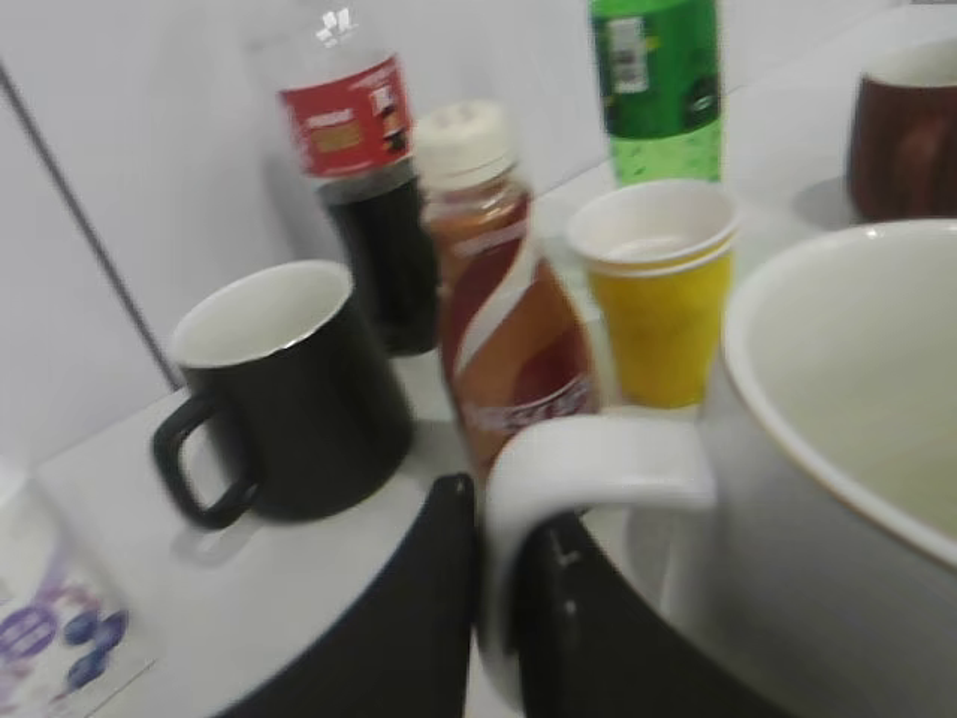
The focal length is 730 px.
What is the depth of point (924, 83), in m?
0.38
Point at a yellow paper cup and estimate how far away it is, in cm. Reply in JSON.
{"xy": [652, 243], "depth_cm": 34.0}
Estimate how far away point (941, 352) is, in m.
0.12
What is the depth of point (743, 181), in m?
0.49
